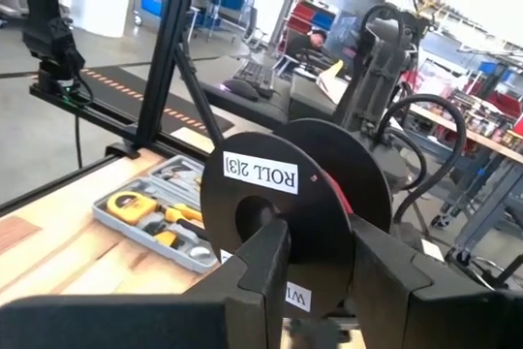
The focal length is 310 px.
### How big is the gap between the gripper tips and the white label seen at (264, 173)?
Approx. 2.8 cm

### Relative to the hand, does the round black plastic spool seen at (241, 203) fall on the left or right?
Left

